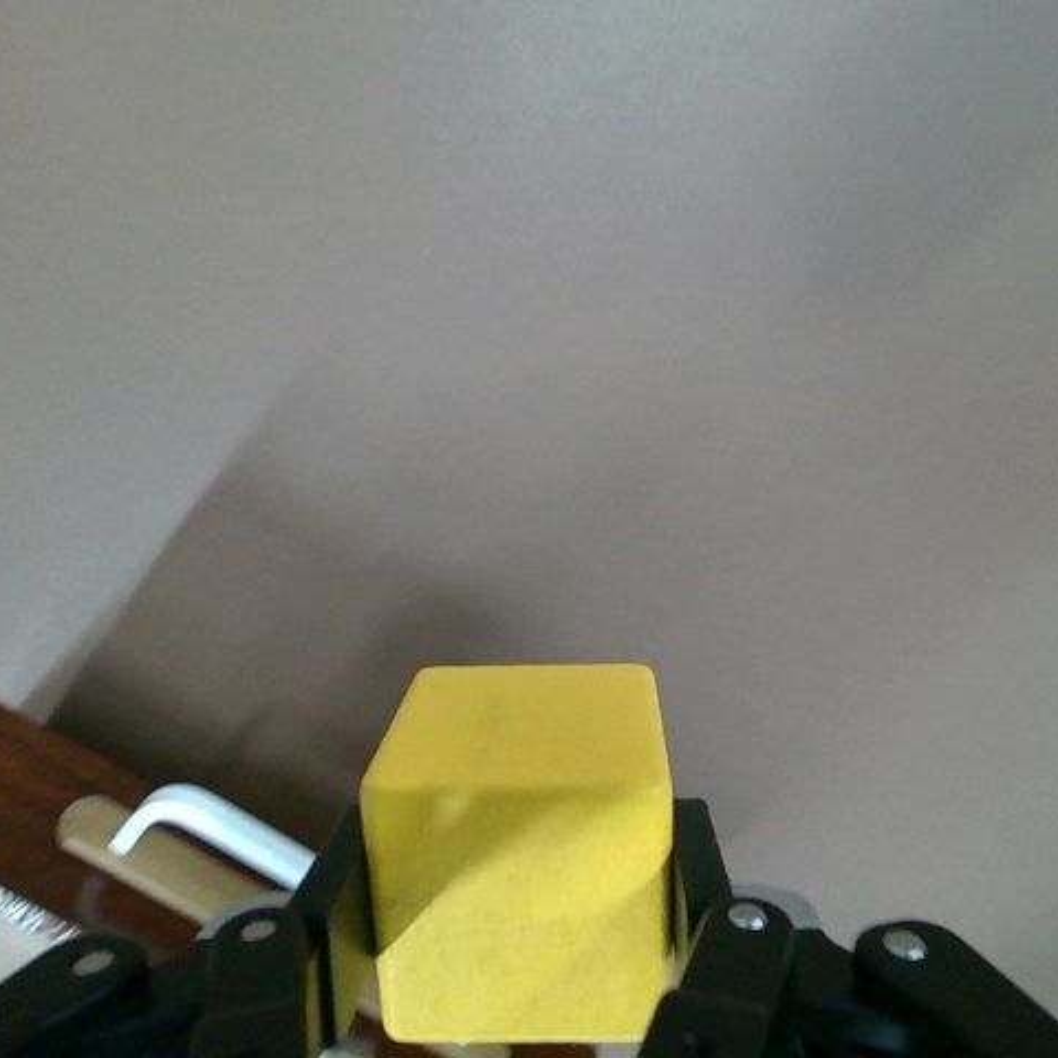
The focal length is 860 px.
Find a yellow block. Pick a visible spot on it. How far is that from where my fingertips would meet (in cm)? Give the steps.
Where the fingertips would meet: pixel (524, 843), depth ≈ 16.4 cm
Yellow block: pixel (519, 787), depth ≈ 13.3 cm
Ahead = object depth − fingertip depth = 13.3 − 16.4 = -3.1 cm
Right of the fingertips ≈ 0.1 cm
Down from the fingertips ≈ -2.0 cm
Total distance = √(ahead² + right² + down²) = √((-3.1)² + 0.1² + (-2.0)²) = 3.7 cm
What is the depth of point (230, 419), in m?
0.416
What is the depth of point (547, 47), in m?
0.367
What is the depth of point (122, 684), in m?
0.461
